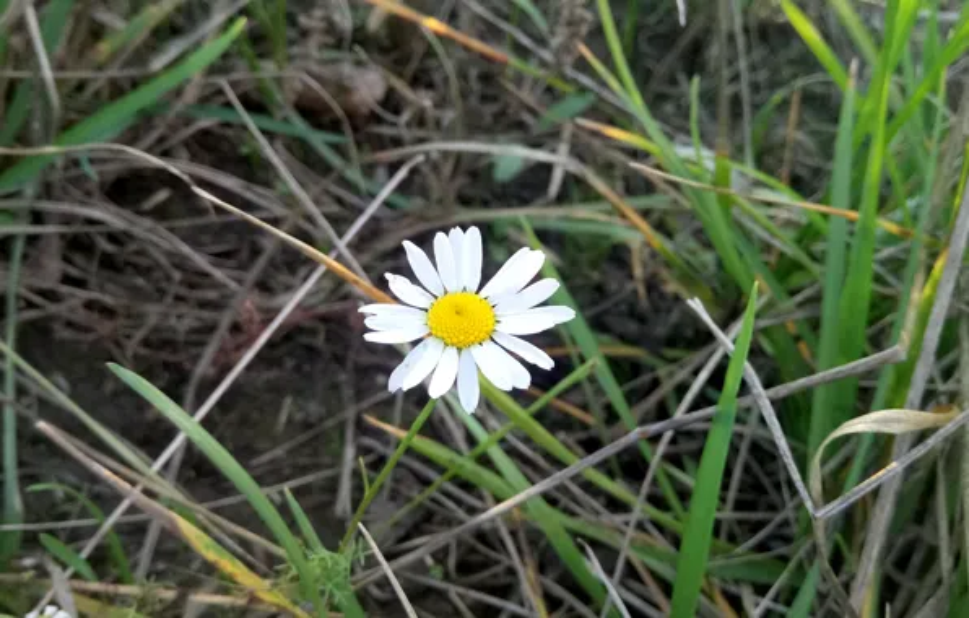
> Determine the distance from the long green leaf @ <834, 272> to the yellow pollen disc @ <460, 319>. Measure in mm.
around 64 mm
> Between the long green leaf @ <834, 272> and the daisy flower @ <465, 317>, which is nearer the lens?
the daisy flower
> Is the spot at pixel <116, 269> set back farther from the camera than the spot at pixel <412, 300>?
yes
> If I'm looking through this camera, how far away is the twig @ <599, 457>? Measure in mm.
around 177 mm
